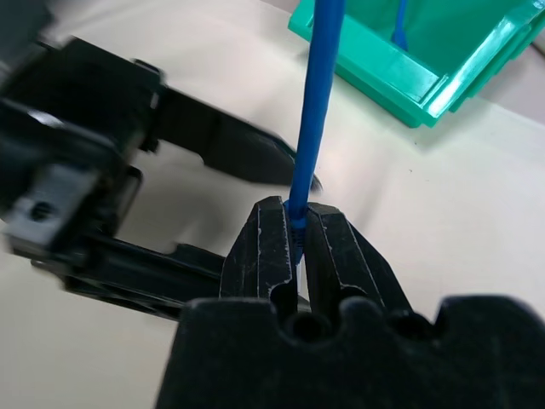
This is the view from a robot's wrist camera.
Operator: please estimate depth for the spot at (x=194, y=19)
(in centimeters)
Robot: Somewhere near 26.4 cm.
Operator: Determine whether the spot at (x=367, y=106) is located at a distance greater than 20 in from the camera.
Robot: No.
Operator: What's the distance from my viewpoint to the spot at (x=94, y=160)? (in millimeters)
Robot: Around 93 mm.
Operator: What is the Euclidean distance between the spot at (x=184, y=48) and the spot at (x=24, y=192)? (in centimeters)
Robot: It's about 18.5 cm.
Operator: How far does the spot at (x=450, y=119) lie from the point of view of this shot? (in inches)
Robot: Close to 9.2 in.
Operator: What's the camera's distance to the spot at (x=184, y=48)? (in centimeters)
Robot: Somewhere near 24.1 cm.
